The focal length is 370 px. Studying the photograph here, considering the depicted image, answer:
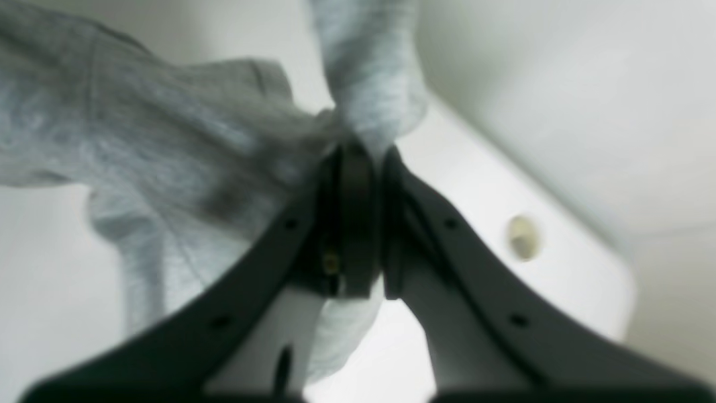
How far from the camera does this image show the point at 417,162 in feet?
1.738

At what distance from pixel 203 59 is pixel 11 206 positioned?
252 millimetres

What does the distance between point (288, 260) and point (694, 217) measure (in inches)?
27.38

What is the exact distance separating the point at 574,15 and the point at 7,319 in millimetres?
674

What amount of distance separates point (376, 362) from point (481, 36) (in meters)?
0.457

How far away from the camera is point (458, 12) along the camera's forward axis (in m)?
0.490

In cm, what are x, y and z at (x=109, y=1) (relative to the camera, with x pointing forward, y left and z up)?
(43.7, 29.4, 23.8)

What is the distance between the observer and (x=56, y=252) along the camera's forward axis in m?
0.379

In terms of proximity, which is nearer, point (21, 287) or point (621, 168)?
point (21, 287)

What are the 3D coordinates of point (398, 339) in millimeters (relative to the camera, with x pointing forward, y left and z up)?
(484, -54, -180)

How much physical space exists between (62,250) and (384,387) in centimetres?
38.9

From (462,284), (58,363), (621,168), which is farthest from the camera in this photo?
(621,168)

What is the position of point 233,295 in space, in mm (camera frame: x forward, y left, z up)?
(65, 21, -16)

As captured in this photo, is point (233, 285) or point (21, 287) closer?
point (233, 285)

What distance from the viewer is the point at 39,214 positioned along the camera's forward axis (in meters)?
0.380

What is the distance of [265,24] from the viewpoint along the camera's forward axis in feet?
1.642

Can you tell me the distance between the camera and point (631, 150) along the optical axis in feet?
1.646

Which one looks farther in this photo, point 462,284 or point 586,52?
point 586,52

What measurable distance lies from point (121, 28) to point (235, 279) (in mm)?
498

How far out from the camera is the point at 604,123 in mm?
491

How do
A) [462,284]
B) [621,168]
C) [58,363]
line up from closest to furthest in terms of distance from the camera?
[462,284], [58,363], [621,168]

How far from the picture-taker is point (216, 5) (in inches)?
18.94

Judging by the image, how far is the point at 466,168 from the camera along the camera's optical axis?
559mm
